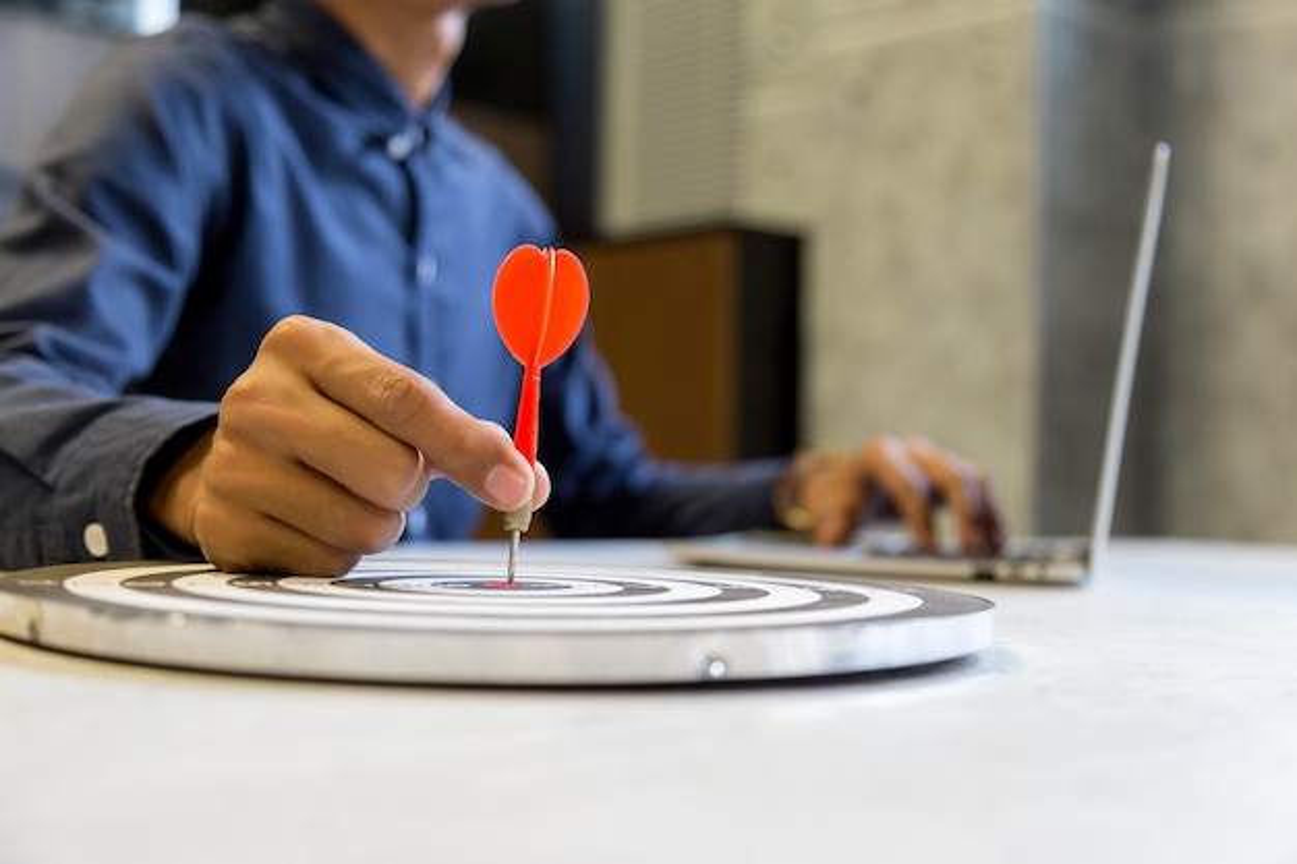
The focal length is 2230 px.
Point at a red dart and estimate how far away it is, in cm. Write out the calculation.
Position in the image: (537, 338)
Edges: (512, 579), (545, 251)
Span in pixels = √((545 − 512)² + (579 − 251)²) = 330 px
True span ≈ 11.2 cm
Depth = focal length × true span ÷ span in pixels = 2230 × 11.2 ÷ 330 = 75.7 cm
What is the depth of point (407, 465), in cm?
75.8
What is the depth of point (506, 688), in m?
0.613
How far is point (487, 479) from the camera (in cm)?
72.9
